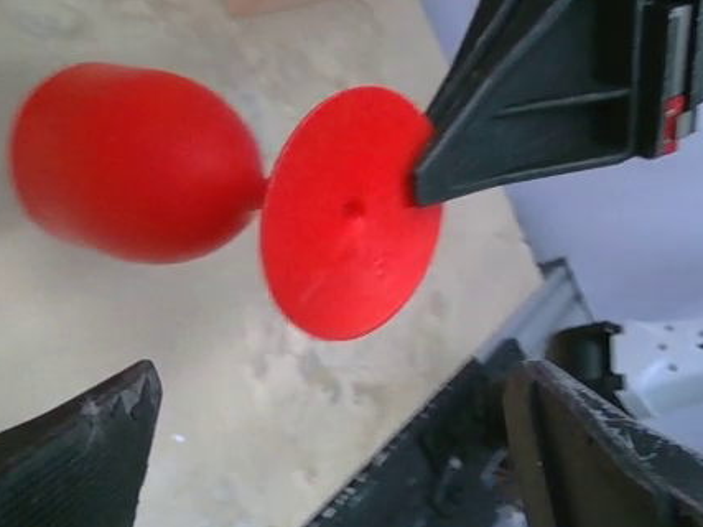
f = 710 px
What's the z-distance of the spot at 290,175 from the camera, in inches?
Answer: 7 inches
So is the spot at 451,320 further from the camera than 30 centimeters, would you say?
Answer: Yes
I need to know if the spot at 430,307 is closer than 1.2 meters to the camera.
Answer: Yes
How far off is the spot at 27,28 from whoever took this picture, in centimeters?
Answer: 43 centimeters
